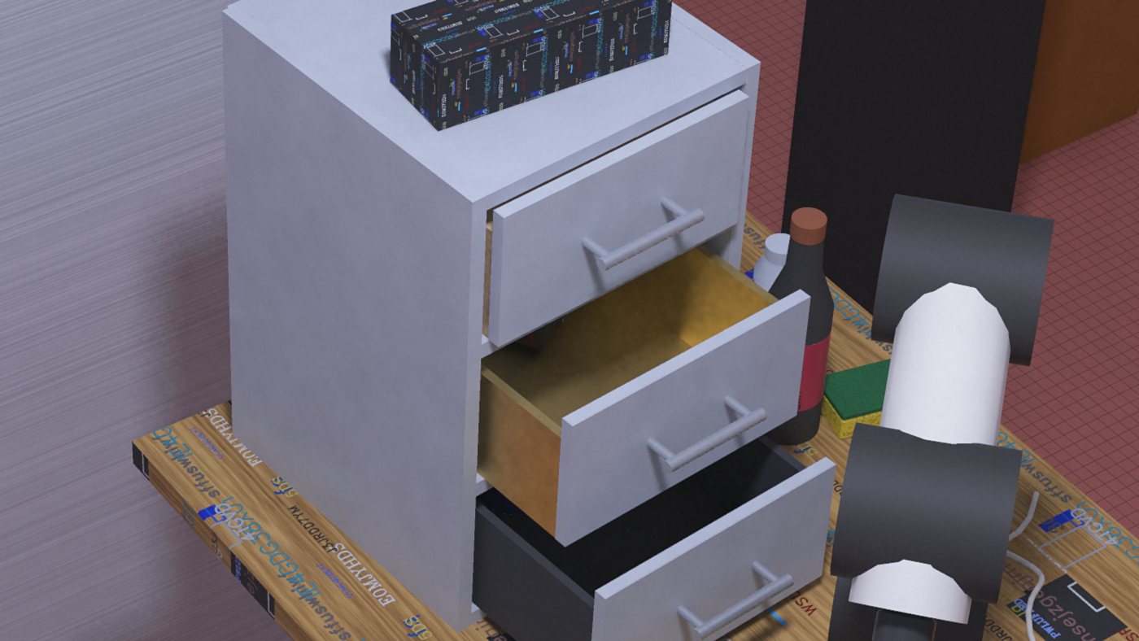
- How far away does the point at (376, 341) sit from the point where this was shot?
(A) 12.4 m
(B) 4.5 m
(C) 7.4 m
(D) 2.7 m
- D
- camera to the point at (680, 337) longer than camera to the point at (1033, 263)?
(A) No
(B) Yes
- B
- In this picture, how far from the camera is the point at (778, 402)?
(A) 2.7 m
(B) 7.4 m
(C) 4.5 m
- A
